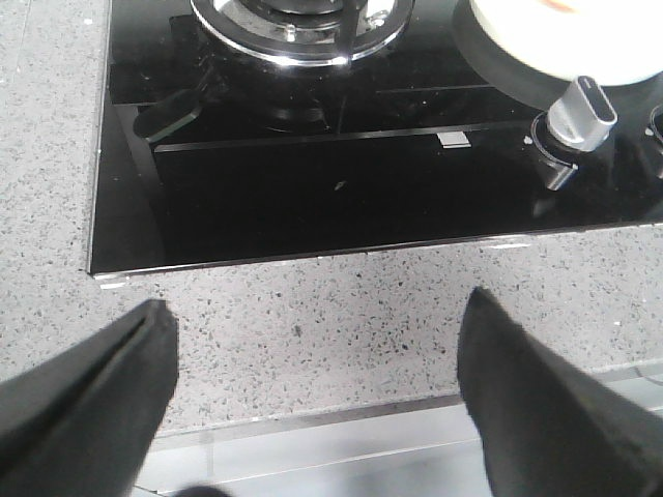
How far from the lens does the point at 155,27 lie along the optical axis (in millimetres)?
383

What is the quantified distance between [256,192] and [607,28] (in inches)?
12.61

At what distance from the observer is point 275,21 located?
1.228ft

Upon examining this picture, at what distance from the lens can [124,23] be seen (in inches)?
15.07

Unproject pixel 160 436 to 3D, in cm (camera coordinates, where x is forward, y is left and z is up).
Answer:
(24.3, 8.2, -10.0)

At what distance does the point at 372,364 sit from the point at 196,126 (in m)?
0.190

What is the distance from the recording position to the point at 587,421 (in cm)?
7.2

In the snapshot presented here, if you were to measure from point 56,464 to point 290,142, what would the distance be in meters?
0.283

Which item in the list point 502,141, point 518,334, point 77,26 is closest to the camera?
point 518,334

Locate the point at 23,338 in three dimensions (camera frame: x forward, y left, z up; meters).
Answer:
(0.261, 0.157, -0.057)

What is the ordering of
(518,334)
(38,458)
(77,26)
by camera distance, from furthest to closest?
1. (77,26)
2. (518,334)
3. (38,458)

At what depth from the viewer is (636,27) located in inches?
16.37

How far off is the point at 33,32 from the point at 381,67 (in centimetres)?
25.6

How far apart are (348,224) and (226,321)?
0.300 ft

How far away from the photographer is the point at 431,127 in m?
0.353

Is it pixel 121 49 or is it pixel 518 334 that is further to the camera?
pixel 121 49

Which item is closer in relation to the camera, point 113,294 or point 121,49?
point 113,294

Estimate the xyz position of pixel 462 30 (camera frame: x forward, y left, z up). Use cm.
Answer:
(40.9, -10.4, 15.6)

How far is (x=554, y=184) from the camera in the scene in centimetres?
33.6

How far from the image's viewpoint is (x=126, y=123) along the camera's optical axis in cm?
33.4

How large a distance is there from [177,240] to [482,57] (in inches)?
10.52

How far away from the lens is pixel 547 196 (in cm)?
33.0

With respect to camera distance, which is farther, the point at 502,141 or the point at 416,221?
the point at 502,141
